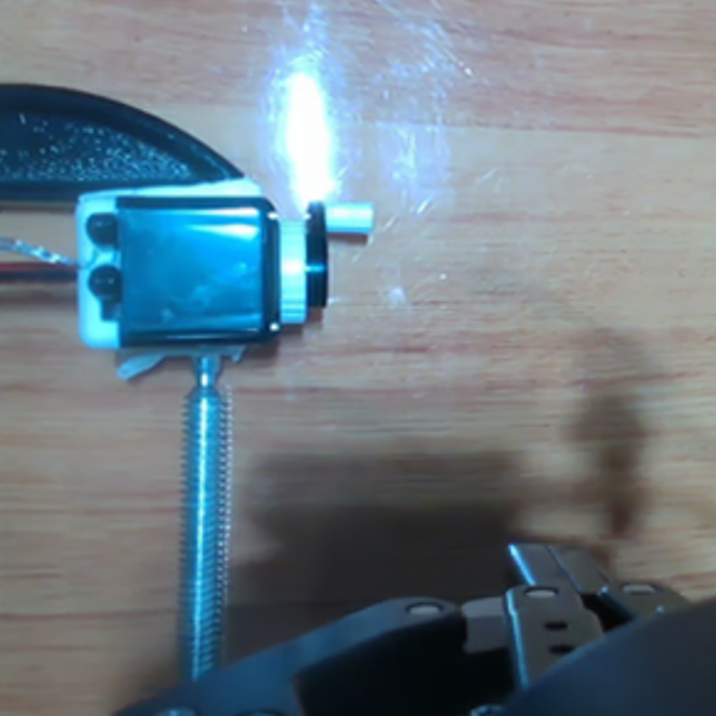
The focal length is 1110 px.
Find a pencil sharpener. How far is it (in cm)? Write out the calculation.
Location: (203, 270)
Endpoints: (79, 270), (326, 260)
Size in pixels = √((326 − 79)² + (270 − 260)²) = 247 px
True size ≈ 7.7 cm
Distance = focal length × true size / size in pixels = 1110 × 7.7 / 247 = 34.6 cm
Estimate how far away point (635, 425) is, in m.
0.417
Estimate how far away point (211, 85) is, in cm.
40.6
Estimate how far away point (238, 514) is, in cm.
41.2
